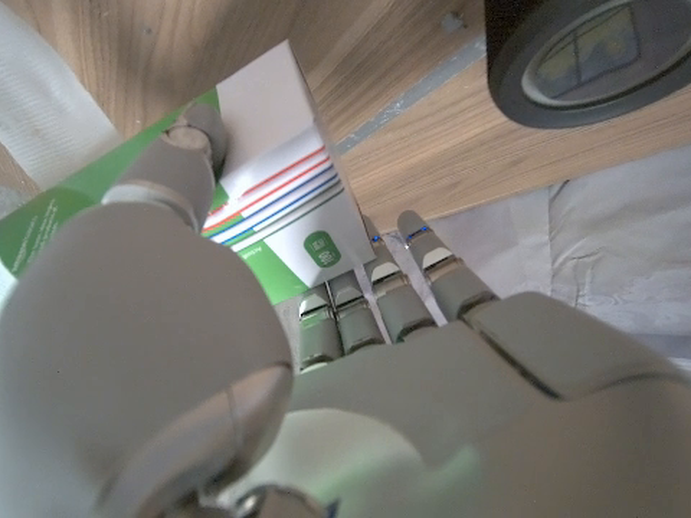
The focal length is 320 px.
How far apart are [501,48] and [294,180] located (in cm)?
9.2

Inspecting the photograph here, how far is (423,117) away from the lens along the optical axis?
318 mm

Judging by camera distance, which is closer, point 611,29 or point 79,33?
point 611,29

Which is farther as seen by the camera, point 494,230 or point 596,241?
point 494,230

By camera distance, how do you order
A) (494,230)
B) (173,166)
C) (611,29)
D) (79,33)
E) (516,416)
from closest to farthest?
1. (516,416)
2. (173,166)
3. (611,29)
4. (79,33)
5. (494,230)

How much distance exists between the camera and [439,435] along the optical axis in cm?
5.6

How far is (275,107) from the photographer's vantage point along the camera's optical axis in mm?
104

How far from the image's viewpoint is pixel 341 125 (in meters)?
0.334

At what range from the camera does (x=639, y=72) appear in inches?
5.30

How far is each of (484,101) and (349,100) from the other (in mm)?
120

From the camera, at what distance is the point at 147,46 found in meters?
0.245

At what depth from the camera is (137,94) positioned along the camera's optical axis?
295 mm

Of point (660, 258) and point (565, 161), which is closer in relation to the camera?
point (660, 258)

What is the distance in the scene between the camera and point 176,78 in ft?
0.903

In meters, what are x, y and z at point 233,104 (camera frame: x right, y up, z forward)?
(-0.040, 0.050, 0.111)

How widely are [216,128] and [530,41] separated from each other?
11.2cm

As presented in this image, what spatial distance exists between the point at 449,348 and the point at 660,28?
0.128 metres

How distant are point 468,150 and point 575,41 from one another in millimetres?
258

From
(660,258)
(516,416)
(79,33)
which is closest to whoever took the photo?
(516,416)

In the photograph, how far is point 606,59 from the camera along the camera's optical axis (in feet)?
0.424

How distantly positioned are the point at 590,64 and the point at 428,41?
0.137 m

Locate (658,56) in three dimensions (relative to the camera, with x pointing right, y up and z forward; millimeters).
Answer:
(113, 67, 128)

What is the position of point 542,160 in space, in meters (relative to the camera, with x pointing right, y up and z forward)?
(0.220, 0.102, 0.384)
